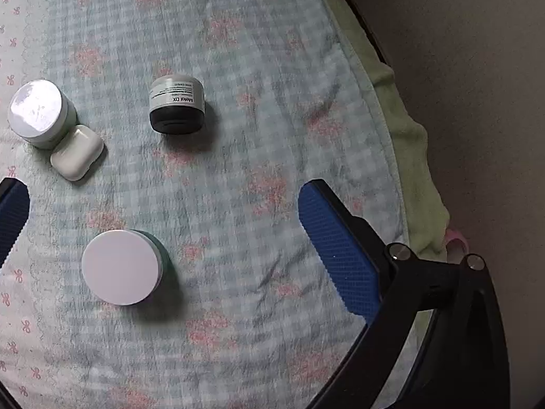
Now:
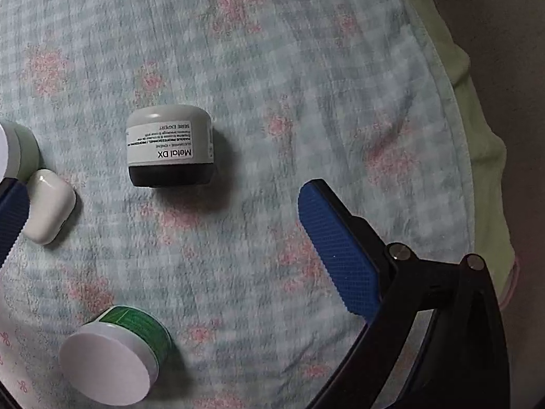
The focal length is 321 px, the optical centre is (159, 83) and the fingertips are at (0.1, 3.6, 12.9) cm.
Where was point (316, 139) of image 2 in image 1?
[271, 108]
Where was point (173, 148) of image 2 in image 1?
[182, 96]
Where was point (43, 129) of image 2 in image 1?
[81, 99]
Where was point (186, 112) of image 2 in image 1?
[189, 78]
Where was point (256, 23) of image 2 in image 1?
[234, 39]
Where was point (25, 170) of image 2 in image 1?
[66, 126]
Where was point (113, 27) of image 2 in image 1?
[139, 35]
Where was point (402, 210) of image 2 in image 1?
[335, 159]
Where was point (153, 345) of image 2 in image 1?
[158, 253]
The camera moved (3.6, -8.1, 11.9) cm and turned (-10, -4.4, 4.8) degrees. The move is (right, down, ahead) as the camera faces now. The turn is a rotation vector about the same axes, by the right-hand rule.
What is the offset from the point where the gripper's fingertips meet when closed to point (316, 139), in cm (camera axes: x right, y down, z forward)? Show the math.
Match in image 1: (271, 108)
Lens distortion: large, but it has little effect on this depth
Without the rotation = (271, 108) rotated by (10, 4.4, -4.8) degrees = (299, 41)
Parallax in y = 41 - 139 = -98 px
Pixels from centre = 41 - 83 = -42 px
Depth = (focal length × move down - pixels from centre × move ahead) / parallax = (321 × (-8.1) - (-42) × 11.9) / (-98) = (-2600.1 - (-499.8)) / (-98) = -2100.3 / (-98) = 21.4 cm
Right of the camera ≈ 11.6 cm
Down from the camera ≈ 4.1 cm
Offset = (right, down, depth) - fingertips = (11.6, 4.1, 21.4) - (0.1, 3.6, 12.9) = (11.5, 0.5, 8.5) cm
Between the fingers? no
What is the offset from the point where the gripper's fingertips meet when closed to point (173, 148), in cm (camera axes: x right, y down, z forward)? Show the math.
Match in image 1: (182, 96)
Lens distortion: small
Without the rotation = (182, 96) rotated by (10, 4.4, -4.8) degrees = (206, 37)
Parallax in y = 37 - 148 = -111 px
Pixels from centre = 37 - 83 = -46 px
Depth = (focal length × move down - pixels from centre × move ahead) / parallax = (321 × (-8.1) - (-46) × 11.9) / (-111) = (-2600.1 - (-547.4)) / (-111) = -2052.7 / (-111) = 18.5 cm
Right of the camera = (x - centre x) × depth / focal length = (173 - 159) × 18.5 / 321 = 0.8 cm
Down from the camera = (y - centre y) × depth / focal length = (148 - 83) × 18.5 / 321 = 3.7 cm
Offset = (right, down, depth) - fingertips = (0.8, 3.7, 18.5) - (0.1, 3.6, 12.9) = (0.7, 0.1, 5.6) cm
Between the fingers? no
